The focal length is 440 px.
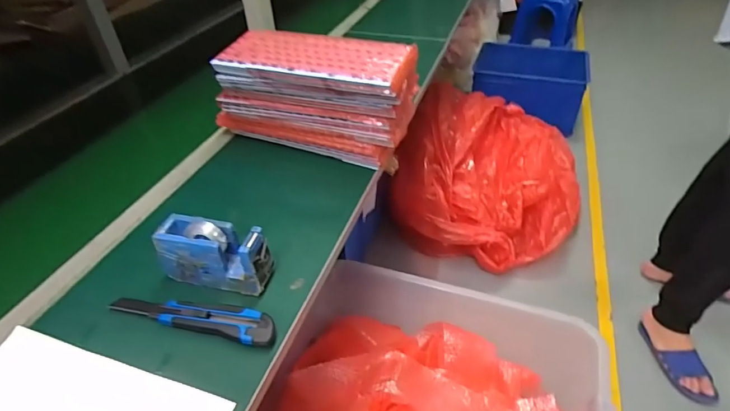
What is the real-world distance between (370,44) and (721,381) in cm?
152.7

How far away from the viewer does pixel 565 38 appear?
2.53 meters

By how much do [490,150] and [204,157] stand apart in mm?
1217

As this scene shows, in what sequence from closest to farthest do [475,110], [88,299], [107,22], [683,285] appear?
[88,299]
[107,22]
[683,285]
[475,110]

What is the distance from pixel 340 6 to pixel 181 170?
2.00 meters

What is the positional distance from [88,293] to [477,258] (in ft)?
3.78

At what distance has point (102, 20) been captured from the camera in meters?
1.06

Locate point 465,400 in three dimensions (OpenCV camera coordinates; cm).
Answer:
(21.3, 41.2, 93.8)

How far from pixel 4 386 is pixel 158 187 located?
0.32 meters

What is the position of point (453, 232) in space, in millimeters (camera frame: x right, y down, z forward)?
(284, 85, 1418)

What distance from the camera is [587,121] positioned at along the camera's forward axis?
2.15m

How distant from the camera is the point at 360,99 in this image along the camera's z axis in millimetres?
700

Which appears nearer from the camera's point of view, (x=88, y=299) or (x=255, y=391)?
(x=255, y=391)

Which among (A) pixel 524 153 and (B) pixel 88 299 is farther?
(A) pixel 524 153

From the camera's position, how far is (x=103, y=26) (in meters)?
1.07

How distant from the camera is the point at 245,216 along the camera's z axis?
26.18 inches

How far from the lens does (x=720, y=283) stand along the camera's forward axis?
1.11 meters

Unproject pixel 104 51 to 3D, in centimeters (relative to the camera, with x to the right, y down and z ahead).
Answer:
(-63.6, -37.5, 108.2)

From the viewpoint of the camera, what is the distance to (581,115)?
6.883 feet

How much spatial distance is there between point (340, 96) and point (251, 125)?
208 millimetres

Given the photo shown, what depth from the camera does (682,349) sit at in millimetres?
1197

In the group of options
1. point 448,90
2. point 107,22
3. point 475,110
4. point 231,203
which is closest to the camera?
point 231,203
